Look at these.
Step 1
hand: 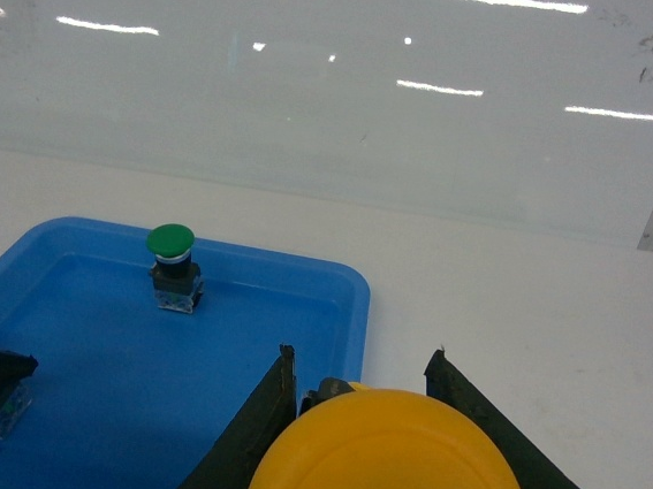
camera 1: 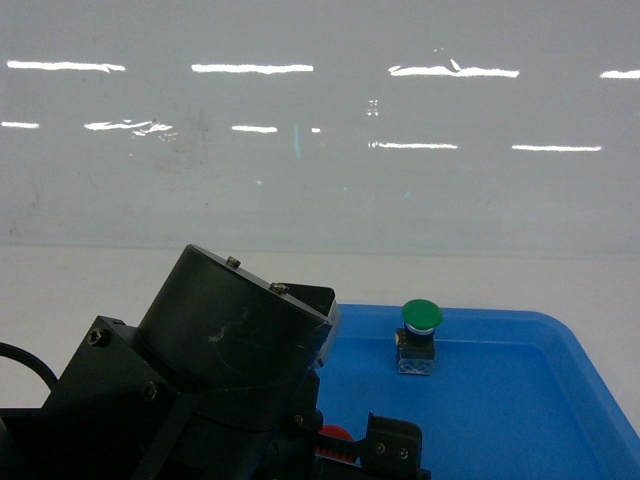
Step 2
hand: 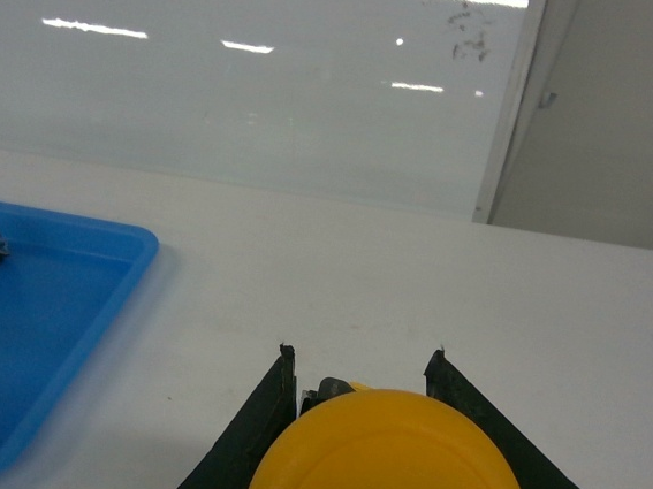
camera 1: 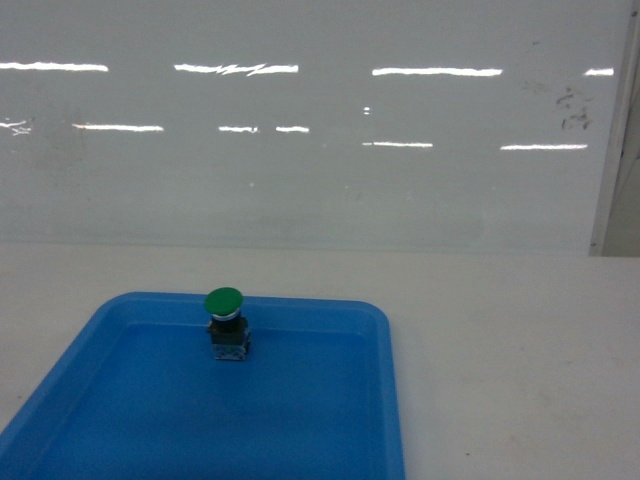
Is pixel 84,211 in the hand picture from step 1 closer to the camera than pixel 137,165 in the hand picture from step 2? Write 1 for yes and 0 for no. 1
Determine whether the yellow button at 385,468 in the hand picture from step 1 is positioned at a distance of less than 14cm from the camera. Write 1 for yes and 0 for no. 1
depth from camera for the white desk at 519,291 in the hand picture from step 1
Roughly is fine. Around 48cm
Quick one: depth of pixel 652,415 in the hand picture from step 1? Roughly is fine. Around 38cm
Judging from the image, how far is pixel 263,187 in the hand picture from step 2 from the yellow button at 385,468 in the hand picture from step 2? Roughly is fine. Around 57cm
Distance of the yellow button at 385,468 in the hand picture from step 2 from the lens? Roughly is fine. Around 6cm
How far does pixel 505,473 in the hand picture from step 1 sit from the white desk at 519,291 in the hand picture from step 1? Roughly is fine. Around 45cm
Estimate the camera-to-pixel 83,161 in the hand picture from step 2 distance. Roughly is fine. Around 62cm
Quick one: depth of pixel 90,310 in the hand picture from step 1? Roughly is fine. Around 40cm
